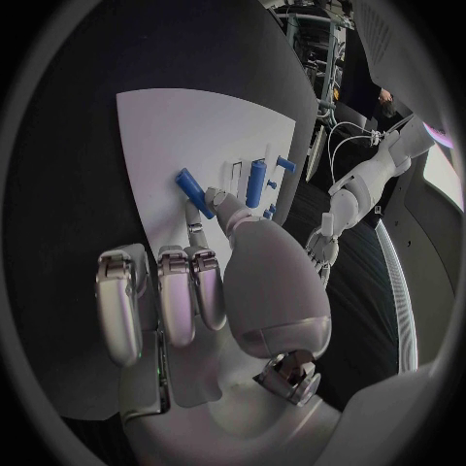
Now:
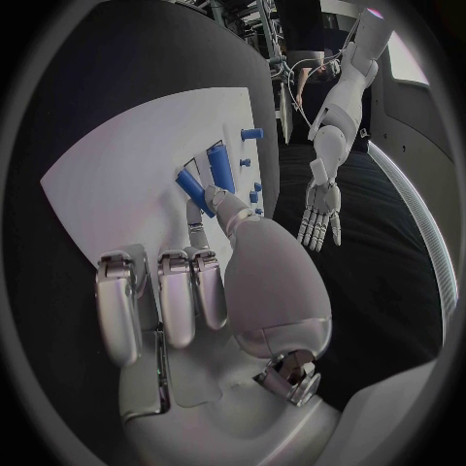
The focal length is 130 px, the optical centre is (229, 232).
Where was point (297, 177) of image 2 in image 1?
[305, 216]
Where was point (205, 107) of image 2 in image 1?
[261, 123]
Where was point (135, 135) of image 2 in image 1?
[207, 117]
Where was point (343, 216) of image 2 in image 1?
[332, 272]
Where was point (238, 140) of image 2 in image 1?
[273, 163]
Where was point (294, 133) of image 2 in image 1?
[316, 175]
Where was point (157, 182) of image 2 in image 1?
[208, 165]
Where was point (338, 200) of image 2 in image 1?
[334, 256]
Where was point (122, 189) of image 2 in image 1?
[183, 155]
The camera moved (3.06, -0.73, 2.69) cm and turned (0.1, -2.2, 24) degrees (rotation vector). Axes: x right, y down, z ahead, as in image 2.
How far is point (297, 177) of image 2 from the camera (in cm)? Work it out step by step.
In image 1: (305, 216)
Lens distortion: too large to triangulate
Depth ≈ 144.2 cm
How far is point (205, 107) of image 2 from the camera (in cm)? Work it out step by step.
In image 1: (261, 123)
Lens distortion: too large to triangulate
Depth ≈ 15.3 cm
